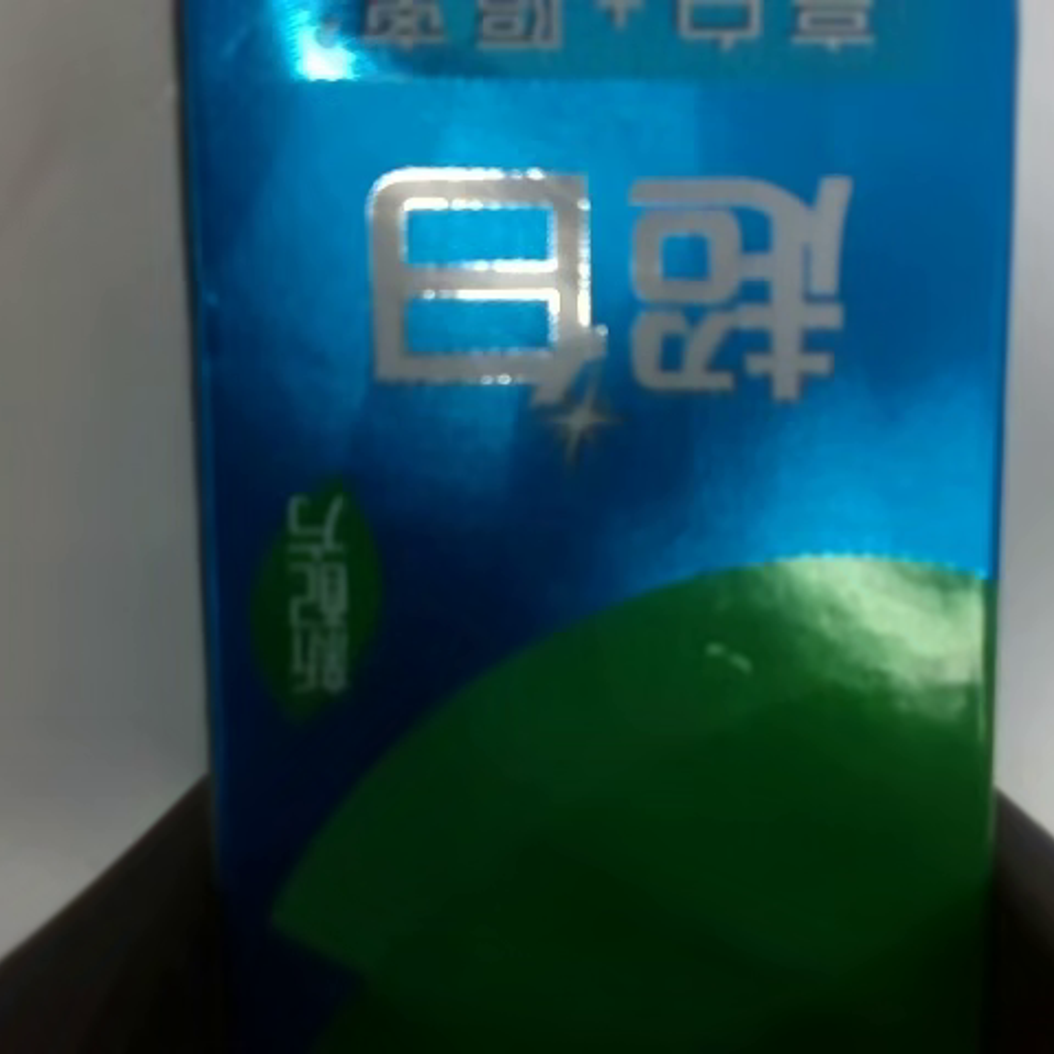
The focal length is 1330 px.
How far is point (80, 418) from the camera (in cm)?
13.3
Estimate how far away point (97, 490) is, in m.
0.134
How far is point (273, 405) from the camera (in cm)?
8.3
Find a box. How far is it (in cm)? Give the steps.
Location: (596, 552)
Edge pixels: (200, 526), (1000, 526)
Apparent size = 1000 - 200 = 800 px
Real size ≈ 5.1 cm
Depth = focal length * real size / apparent size = 1330 * 5.1 / 800 = 8.5 cm
